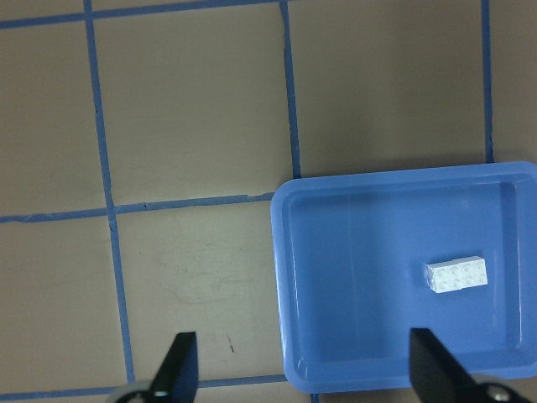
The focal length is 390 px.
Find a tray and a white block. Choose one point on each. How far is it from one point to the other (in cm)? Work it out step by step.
Tray: pixel (357, 237), depth ≈ 49.2 cm
White block: pixel (466, 272), depth ≈ 47.4 cm
Difference in the image plane ≈ 13.6 cm
Depth difference = 49.2 - 47.4 = 1.8 cm
Distance = √(difference in the image plane² + depth difference²) = √(13.6² + 1.8²) = 13.7 cm
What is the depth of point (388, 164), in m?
0.49
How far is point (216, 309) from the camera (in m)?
0.50
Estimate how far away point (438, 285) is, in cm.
47.5
